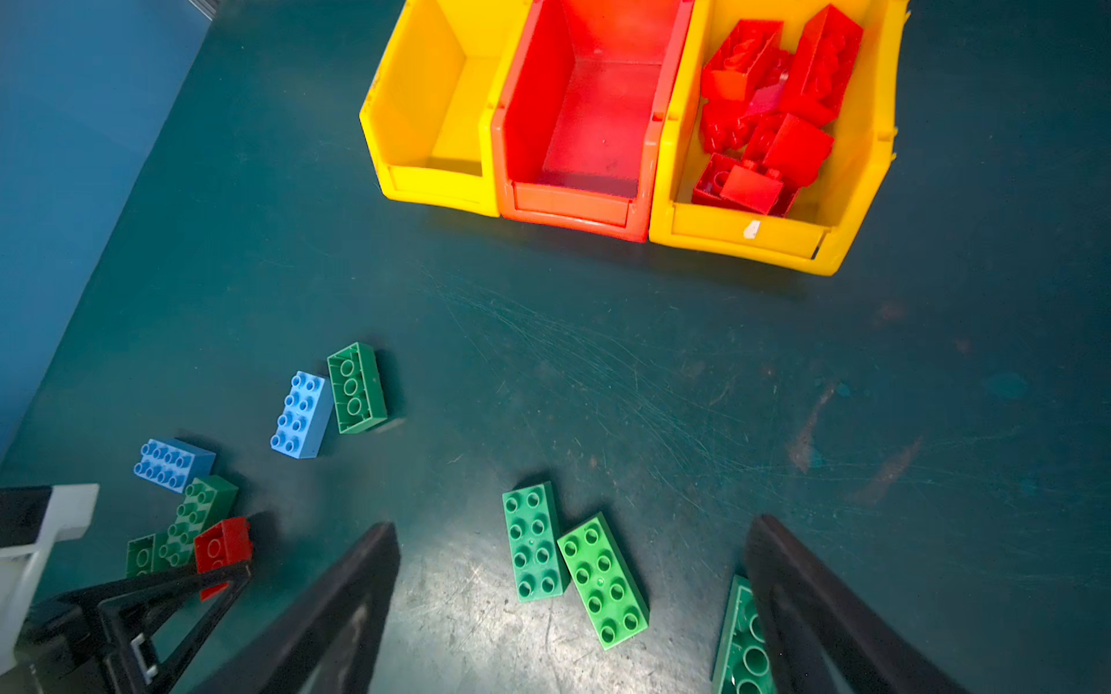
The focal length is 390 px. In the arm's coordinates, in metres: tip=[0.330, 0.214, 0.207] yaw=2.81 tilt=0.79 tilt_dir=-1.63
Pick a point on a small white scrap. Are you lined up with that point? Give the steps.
Small white scrap: at (751, 229)
Going straight down, the gripper lands at: (624, 480)
Gap right in the picture ≈ 0.092 m
Gap up in the picture ≈ 0.146 m
Picture right, in the arm's axes = (cos(yaw), sin(yaw)) = (cos(2.81), sin(2.81)) = (-0.946, 0.326)
Picture up, in the arm's axes = (-sin(yaw), cos(yaw)) = (-0.326, -0.946)
Move = gap right · picture right + gap up · picture up = 0.092 · (-0.946, 0.326) + 0.146 · (-0.326, -0.946) = (-0.135, -0.108) m
New position = tip + move = (0.330, 0.214) + (-0.135, -0.108) = (0.195, 0.106) m
Distance to move = √((-0.135)² + (-0.108)²) = 0.173 m
Lined up (within 0.02 m)? 0.173 ≥ 0.02, so no
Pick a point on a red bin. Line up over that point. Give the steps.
Red bin: at (571, 203)
Going straight down, the gripper lands at: (624, 480)
Gap right in the picture ≈ -0.025 m
Gap up in the picture ≈ 0.183 m
Picture right, in the arm's axes = (cos(yaw), sin(yaw)) = (cos(2.81), sin(2.81)) = (-0.946, 0.326)
Picture up, in the arm's axes = (-sin(yaw), cos(yaw)) = (-0.326, -0.946)
Move = gap right · picture right + gap up · picture up = -0.025 · (-0.946, 0.326) + 0.183 · (-0.326, -0.946) = (-0.036, -0.181) m
New position = tip + move = (0.330, 0.214) + (-0.036, -0.181) = (0.294, 0.033) m
Distance to move = √((-0.036)² + (-0.181)²) = 0.185 m
Lined up to begin with (within 0.02 m)? 0.185 ≥ 0.02, so no
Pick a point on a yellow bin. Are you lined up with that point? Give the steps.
Yellow bin: at (440, 183)
Going straight down, the gripper lands at: (624, 480)
Gap right in the picture ≈ -0.135 m
Gap up in the picture ≈ 0.218 m
Picture right, in the arm's axes = (cos(yaw), sin(yaw)) = (cos(2.81), sin(2.81)) = (-0.946, 0.326)
Picture up, in the arm's axes = (-sin(yaw), cos(yaw)) = (-0.326, -0.946)
Move = gap right · picture right + gap up · picture up = -0.135 · (-0.946, 0.326) + 0.218 · (-0.326, -0.946) = (0.057, -0.250) m
New position = tip + move = (0.330, 0.214) + (0.057, -0.250) = (0.387, -0.036) m
Distance to move = √(0.057² + (-0.250)²) = 0.256 m
Lined up (within 0.02 m)? 0.256 ≥ 0.02, so no
